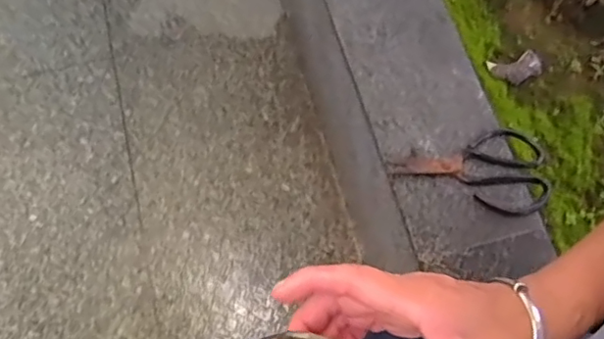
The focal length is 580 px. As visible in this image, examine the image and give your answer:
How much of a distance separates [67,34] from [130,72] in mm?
178

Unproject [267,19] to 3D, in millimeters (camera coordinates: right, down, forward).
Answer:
(-75, -325, 1256)

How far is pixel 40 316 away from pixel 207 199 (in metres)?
0.35

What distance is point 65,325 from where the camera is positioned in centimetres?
99.1

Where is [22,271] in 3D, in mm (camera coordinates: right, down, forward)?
(-492, 180, 1020)

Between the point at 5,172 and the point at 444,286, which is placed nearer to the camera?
the point at 444,286

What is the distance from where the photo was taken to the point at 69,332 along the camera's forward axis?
3.237 feet

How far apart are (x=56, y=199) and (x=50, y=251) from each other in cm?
9.9

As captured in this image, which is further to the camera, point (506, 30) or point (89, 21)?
point (89, 21)

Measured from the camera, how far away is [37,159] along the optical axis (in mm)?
1105

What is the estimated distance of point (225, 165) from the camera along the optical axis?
1.11 metres

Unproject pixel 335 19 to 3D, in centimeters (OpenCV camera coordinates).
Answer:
(4.5, -19.9, 76.7)

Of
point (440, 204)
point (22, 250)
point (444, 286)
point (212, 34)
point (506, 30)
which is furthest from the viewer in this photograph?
point (212, 34)

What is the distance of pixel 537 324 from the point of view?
277 mm

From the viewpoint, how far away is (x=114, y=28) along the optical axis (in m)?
1.24

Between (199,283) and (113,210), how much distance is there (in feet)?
0.70

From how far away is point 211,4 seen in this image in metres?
1.27

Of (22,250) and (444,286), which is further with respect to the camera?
(22,250)

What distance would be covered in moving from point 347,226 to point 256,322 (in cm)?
23.8

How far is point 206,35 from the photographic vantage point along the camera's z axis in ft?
4.05

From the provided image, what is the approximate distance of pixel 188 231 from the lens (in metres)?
1.05

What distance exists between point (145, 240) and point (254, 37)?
0.48 meters

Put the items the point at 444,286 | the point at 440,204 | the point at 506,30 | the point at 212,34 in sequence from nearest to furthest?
the point at 444,286
the point at 440,204
the point at 506,30
the point at 212,34
